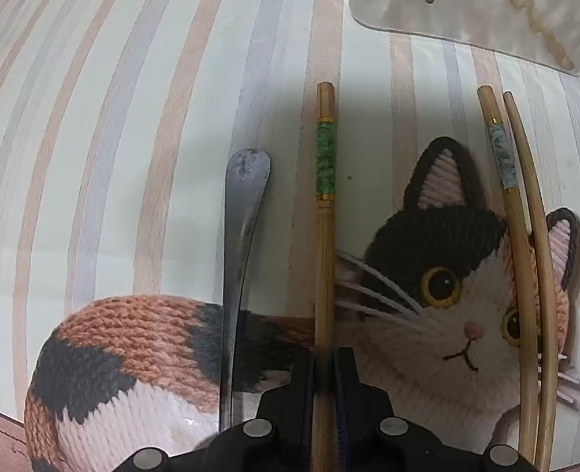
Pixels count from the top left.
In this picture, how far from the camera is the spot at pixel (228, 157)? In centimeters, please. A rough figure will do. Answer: 14 cm
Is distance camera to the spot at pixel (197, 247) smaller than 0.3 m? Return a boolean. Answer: true
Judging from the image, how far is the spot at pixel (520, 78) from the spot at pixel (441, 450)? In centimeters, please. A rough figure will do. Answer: 17 cm
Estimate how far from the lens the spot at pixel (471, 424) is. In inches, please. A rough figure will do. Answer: 4 in
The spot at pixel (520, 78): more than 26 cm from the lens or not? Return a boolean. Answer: false
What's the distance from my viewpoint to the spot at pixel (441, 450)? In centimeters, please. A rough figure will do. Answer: 6 cm
